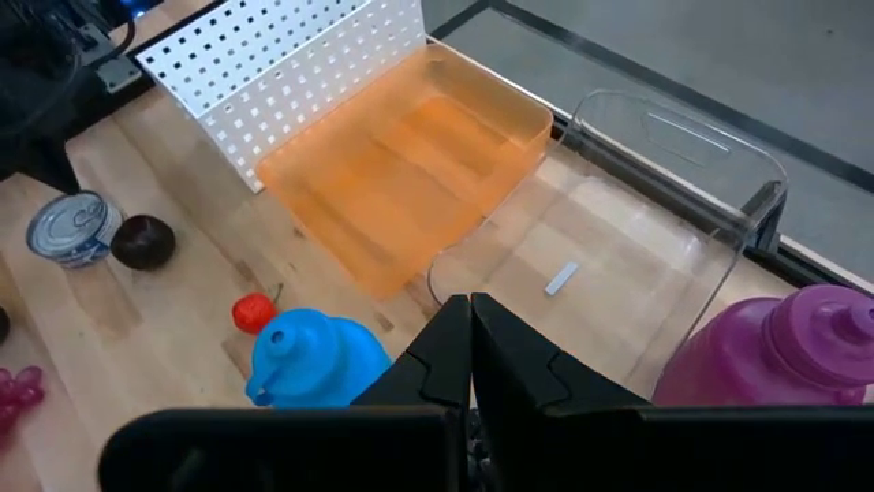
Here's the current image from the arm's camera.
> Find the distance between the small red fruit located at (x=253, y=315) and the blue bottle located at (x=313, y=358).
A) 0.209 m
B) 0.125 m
A
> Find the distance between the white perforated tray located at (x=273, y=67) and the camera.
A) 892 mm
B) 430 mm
B
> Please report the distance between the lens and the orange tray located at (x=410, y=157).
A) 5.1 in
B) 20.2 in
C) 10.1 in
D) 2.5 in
B
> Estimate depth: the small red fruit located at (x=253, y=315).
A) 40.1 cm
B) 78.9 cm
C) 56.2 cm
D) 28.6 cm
A
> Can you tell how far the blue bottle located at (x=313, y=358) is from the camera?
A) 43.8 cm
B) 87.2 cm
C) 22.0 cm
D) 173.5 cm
C
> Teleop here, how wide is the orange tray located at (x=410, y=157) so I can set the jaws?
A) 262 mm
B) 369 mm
A
